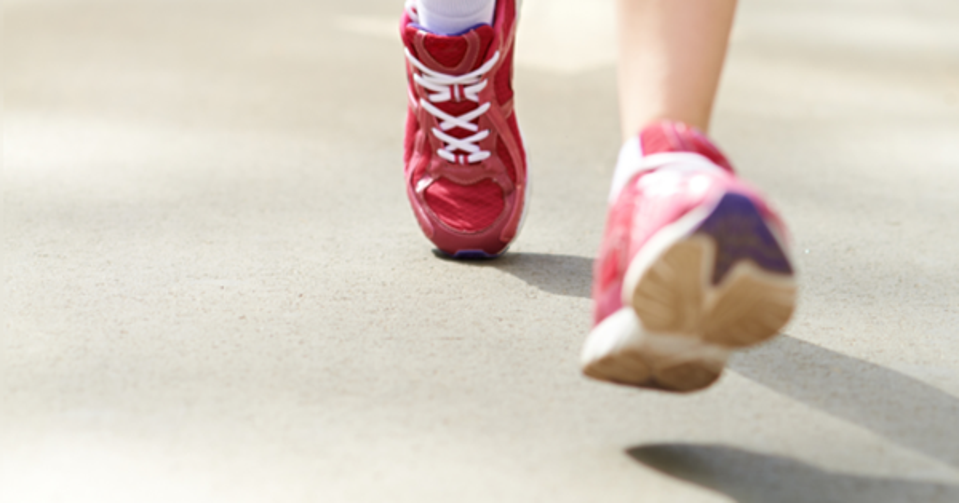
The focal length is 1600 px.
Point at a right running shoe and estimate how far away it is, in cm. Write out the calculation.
Pixel: (684, 267)
Opposite edges: (668, 388), (700, 133)
Size in the image = √((700 - 668)² + (388 - 133)²) = 257 px
True size ≈ 15.5 cm
Distance from the camera = focal length · true size / size in the image = 1600 · 15.5 / 257 = 96.5 cm
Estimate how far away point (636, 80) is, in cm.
110.0
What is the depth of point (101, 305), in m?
1.300
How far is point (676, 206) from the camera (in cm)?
95.7
